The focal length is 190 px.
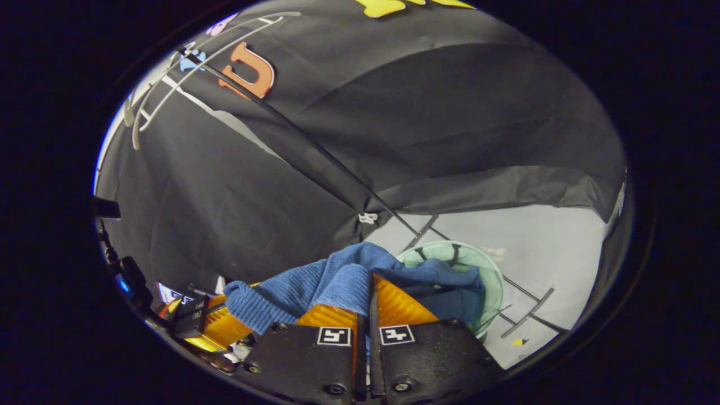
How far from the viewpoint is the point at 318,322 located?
76 millimetres

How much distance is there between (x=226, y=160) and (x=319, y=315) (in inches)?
29.43

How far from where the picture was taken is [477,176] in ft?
2.192

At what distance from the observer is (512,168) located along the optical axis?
0.559 m

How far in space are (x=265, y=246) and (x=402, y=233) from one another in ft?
2.631

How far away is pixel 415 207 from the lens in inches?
37.93

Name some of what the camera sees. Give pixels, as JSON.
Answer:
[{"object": "hamper", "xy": [484, 275]}, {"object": "garment", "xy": [337, 281]}]

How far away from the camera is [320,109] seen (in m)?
0.511

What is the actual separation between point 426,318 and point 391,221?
1016 millimetres

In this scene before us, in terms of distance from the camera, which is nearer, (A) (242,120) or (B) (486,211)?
(A) (242,120)

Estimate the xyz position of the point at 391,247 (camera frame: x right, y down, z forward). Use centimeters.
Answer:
(16.8, 25.9, 99.5)

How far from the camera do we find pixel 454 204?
835 millimetres

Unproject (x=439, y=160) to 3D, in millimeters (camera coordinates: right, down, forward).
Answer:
(294, -201, 617)

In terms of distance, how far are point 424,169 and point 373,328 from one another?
70.4 centimetres

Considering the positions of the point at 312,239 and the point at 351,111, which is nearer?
the point at 351,111

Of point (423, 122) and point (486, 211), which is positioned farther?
point (486, 211)

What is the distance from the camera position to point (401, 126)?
515mm

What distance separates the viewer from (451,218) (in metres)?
0.885
